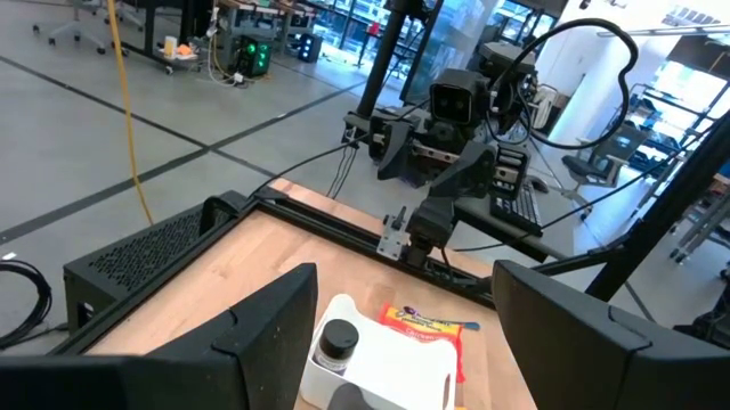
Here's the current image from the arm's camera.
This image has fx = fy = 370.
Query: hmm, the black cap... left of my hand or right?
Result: Left
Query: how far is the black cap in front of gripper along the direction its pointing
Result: 26.4cm
